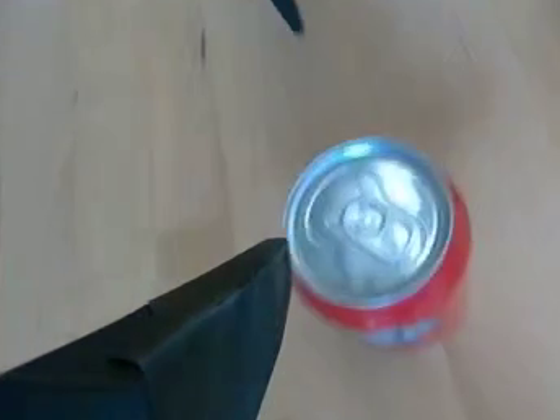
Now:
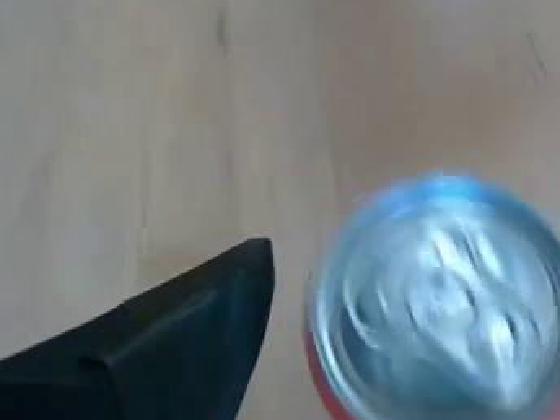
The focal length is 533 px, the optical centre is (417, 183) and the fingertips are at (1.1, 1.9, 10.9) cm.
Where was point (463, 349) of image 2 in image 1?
[378, 242]
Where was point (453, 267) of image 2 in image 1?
[370, 197]
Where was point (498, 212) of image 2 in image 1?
[400, 161]
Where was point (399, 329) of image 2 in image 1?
[337, 237]
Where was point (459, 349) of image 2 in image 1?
[376, 242]
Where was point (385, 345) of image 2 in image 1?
[329, 248]
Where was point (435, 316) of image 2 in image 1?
[359, 227]
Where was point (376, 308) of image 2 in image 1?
[323, 227]
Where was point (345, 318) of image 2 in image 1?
[304, 237]
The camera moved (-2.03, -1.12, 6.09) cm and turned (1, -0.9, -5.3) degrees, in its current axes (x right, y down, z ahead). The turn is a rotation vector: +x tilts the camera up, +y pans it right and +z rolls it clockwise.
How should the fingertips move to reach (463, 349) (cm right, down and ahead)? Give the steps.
Same point in image 1: (378, 242)
Lens distortion: small
Corrected for the turn = (378, 242) rotated by (-1, 0.9, 5.3) degrees = (381, 248)
Shift in y = 248 − 349 = -101 px
Pixels from centre = 248 − 183 = 65 px
Depth = (focal length × move down − pixels from centre × move ahead) ÷ shift = (533 × (-1.12) − 65 × 6.09) ÷ (-101) = (-596.96 − 395.85) ÷ (-101) = -992.81 ÷ (-101) = 9.8 cm
Right of the camera = (x − centre x) × depth ÷ focal length = (463 − 417) × 9.8 ÷ 533 = 0.8 cm
Down from the camera = (y − centre y) × depth ÷ focal length = (349 − 183) × 9.8 ÷ 533 = 3.1 cm
Offset = (right, down, depth) − fingertips = (0.8, 3.1, 9.8) − (1.1, 1.9, 10.9) = (-0.3, 1.2, -1.1) cm
Between the fingers? yes
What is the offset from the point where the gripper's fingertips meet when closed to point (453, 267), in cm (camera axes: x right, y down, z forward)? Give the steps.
Same point in image 1: (370, 197)
Lens distortion: small
Corrected for the turn = (370, 197) rotated by (-1, 0.9, 5.3) degrees = (377, 202)
Shift in x = 377 − 453 = -76 px
Pixels from centre = 377 − 417 = -40 px
Depth = (focal length × move right − pixels from centre × move ahead) ÷ shift = (533 × (-2.03) − (-40) × 6.09) ÷ (-76) = (-1081.99 − (-243.6)) ÷ (-76) = -838.39 ÷ (-76) = 11.0 cm
Right of the camera = (x − centre x) × depth ÷ focal length = (453 − 417) × 11.0 ÷ 533 = 0.7 cm
Down from the camera = (y − centre y) × depth ÷ focal length = (267 − 183) × 11.0 ÷ 533 = 1.7 cm
Offset = (right, down, depth) − fingertips = (0.7, 1.7, 11.0) − (1.1, 1.9, 10.9) = (-0.4, -0.2, 0.1) cm
Between the fingers? yes
